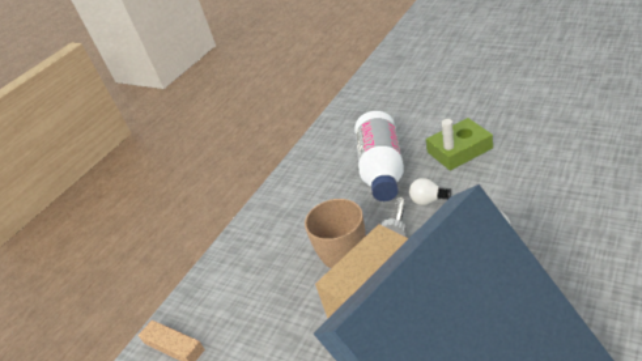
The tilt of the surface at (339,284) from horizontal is 0°.
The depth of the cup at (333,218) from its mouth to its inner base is 48 millimeters.
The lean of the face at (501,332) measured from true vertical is 43°.
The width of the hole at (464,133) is 20 millimeters.
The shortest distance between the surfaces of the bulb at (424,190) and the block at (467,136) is 45 millimeters.
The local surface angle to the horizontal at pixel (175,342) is 0°.
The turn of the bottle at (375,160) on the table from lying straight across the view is 89°.
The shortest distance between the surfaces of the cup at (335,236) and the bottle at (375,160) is 41 millimeters.
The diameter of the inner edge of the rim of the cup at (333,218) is 57 millimeters.
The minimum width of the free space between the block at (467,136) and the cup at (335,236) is 144 millimeters.
